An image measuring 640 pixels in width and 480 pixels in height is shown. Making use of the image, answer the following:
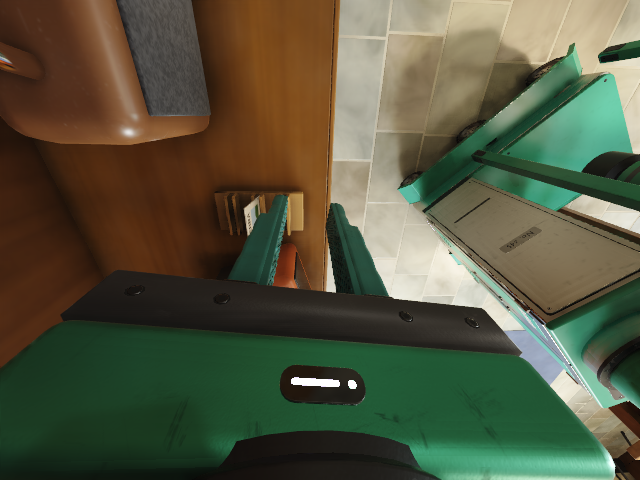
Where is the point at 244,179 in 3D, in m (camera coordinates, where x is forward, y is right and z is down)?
(0.310, -0.100, -0.080)

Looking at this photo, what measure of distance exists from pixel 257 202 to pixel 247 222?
38mm

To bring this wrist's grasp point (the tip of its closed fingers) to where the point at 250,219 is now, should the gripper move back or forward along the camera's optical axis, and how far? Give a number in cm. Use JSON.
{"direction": "forward", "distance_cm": 7.8}

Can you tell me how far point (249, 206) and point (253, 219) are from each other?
0.02 meters

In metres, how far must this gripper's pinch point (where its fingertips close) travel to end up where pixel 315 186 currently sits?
0.12

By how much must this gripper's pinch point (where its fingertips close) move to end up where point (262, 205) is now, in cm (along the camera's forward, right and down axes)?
(9.6, -6.4, -2.0)

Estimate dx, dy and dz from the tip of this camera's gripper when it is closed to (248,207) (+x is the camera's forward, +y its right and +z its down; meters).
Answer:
(0.070, -0.074, -0.014)

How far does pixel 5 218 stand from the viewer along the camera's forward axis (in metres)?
0.25

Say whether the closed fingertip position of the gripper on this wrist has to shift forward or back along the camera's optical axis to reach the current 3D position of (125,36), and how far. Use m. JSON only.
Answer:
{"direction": "back", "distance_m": 0.073}

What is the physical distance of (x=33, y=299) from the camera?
0.902ft

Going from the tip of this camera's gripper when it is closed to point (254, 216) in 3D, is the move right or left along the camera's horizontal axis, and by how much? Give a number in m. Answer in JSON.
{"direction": "left", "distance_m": 0.072}

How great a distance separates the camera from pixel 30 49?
12.1 centimetres

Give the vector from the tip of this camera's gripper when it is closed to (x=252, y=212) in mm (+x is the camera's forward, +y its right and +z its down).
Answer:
(83, -73, -9)

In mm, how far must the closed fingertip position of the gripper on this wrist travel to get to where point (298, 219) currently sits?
126

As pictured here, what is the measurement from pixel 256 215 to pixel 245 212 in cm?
3.3

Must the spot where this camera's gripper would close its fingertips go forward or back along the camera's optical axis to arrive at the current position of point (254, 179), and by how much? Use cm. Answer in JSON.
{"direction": "forward", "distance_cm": 10.4}

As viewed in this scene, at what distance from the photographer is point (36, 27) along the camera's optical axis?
4.61 inches

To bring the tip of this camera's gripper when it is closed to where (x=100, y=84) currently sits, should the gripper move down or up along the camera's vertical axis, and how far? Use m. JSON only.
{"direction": "up", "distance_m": 0.063}

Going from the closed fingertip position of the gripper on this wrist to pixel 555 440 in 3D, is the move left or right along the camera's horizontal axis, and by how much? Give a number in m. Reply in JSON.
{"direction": "right", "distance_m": 0.061}

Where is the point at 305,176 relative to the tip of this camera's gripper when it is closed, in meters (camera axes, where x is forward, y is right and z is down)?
(0.106, -0.009, -0.060)
